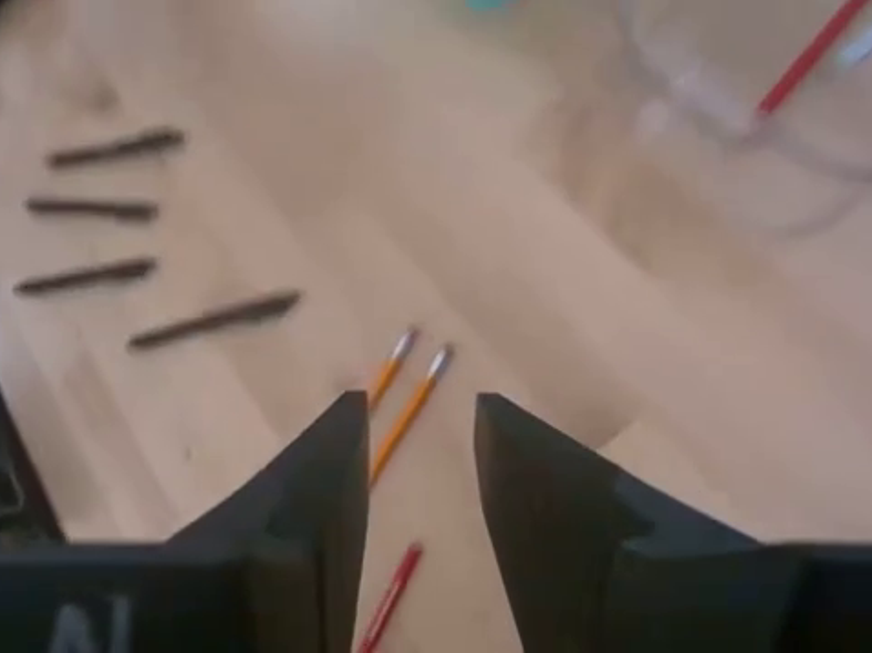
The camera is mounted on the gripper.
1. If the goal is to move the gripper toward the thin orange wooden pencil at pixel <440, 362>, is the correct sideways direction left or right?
Right.
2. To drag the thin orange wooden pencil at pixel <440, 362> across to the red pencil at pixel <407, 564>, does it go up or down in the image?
Down.
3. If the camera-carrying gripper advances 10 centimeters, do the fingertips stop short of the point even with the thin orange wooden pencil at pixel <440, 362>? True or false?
True.
